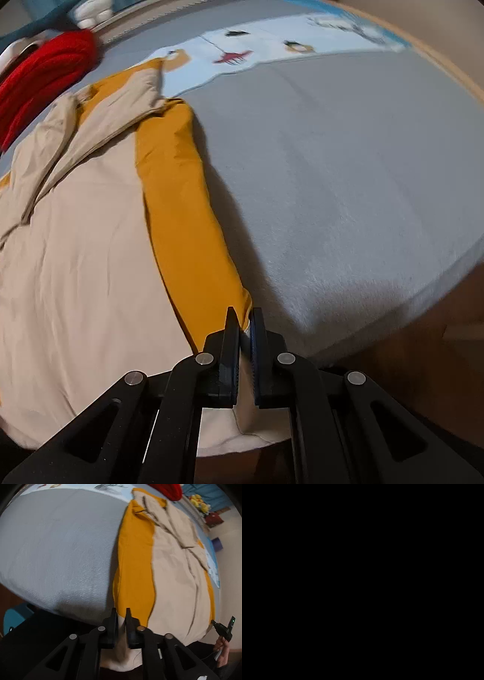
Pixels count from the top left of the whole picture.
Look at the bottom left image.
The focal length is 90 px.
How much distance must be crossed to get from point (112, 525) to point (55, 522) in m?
0.153

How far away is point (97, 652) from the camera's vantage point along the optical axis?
0.168 ft

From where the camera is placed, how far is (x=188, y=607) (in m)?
0.245

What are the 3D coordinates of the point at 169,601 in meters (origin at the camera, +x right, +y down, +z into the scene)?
(0.124, 0.038, 0.209)

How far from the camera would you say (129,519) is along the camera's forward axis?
185 mm

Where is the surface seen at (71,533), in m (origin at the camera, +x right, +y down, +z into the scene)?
(-0.108, -0.117, 0.162)

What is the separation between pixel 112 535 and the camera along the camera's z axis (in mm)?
198

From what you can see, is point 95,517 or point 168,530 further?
point 168,530

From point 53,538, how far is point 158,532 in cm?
28.9

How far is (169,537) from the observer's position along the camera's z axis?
26.2 cm

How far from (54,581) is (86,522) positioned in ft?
0.522

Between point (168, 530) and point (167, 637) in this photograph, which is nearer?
point (167, 637)

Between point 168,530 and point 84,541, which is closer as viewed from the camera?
point 84,541

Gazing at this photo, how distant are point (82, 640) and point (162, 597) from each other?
19.0cm

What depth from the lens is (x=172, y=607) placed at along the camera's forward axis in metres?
0.211

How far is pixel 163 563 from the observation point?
8.72 inches

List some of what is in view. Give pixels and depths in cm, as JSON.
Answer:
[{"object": "grey bed", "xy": [60, 547], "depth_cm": 15.1}]

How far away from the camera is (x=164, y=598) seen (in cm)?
20.3
